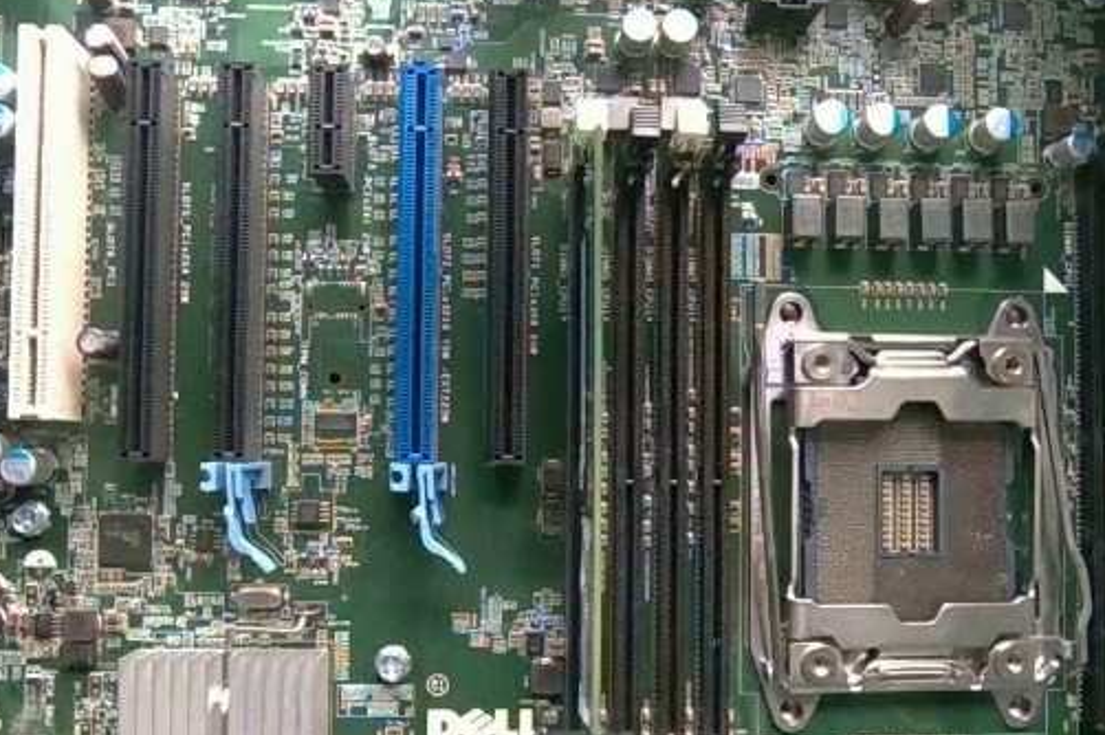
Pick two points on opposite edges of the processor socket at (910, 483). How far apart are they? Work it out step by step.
Physical size ≈ 8.4 cm
Endpoints: (908, 335), (914, 691)
Apparent size = √((914 − 908)² + (691 − 335)²) = 356 px
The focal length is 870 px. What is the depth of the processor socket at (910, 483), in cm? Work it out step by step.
Distance from the camera = focal length × physical size ÷ apparent size = 870 × 8.4 ÷ 356 = 20.5 cm
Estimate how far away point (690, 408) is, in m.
0.20
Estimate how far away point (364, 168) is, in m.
0.20
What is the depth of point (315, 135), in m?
0.20
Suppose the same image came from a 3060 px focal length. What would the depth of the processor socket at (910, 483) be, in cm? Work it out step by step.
Distance from the camera = focal length × physical size ÷ apparent size = 3060 × 8.4 ÷ 356 = 72.2 cm
